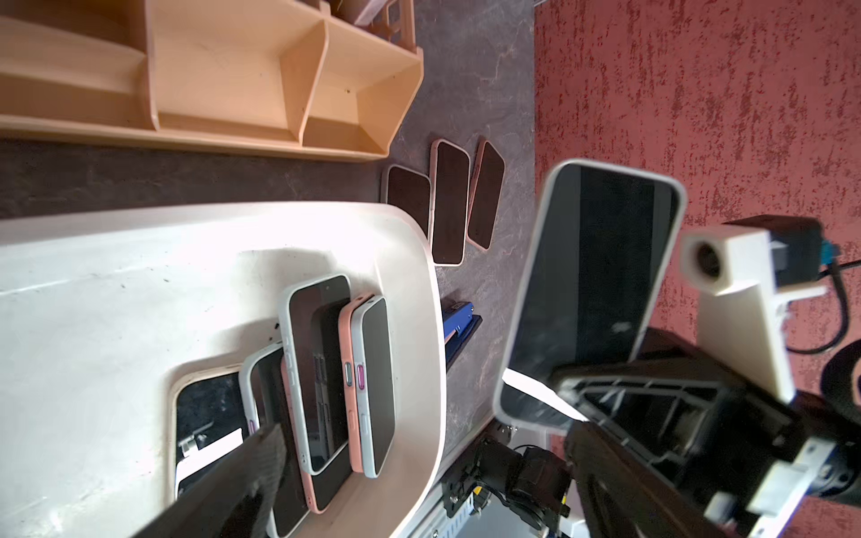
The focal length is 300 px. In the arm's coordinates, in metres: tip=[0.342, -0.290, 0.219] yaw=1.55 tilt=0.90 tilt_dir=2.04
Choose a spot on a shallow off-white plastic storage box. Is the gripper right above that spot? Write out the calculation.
Shallow off-white plastic storage box: pixel (139, 296)
Spot straight below the gripper: (229, 321)
Error right in the picture: about -0.049 m
Error up in the picture: about 0.025 m
Picture right, in the arm's axes = (cos(yaw), sin(yaw)) = (cos(1.55), sin(1.55)) = (0.021, 1.000)
Picture up, in the arm's axes = (-sin(yaw), cos(yaw)) = (-1.000, 0.021)
Move = error right * picture right + error up * picture up = -0.049 * (0.021, 1.000) + 0.025 * (-1.000, 0.021) = (-0.026, -0.048) m
Target = tip + move = (0.342, -0.290) + (-0.026, -0.048) = (0.316, -0.338) m
Distance to move = sqrt((-0.026)^2 + (-0.048)^2) = 0.055 m
Lined up (within 0.02 m)? 0.055 >= 0.02, so no
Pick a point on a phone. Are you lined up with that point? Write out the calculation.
Phone: pixel (450, 159)
Spot straight below the gripper: (229, 321)
Error right in the picture: about 0.261 m
Error up in the picture: about 0.155 m
Picture right, in the arm's axes = (cos(yaw), sin(yaw)) = (cos(1.55), sin(1.55)) = (0.021, 1.000)
Picture up, in the arm's axes = (-sin(yaw), cos(yaw)) = (-1.000, 0.021)
Move = error right * picture right + error up * picture up = 0.261 * (0.021, 1.000) + 0.155 * (-1.000, 0.021) = (-0.150, 0.264) m
Target = tip + move = (0.342, -0.290) + (-0.150, 0.264) = (0.192, -0.026) m
Distance to move = sqrt((-0.150)^2 + 0.264^2) = 0.304 m
Lined up (within 0.02 m)? 0.304 >= 0.02, so no
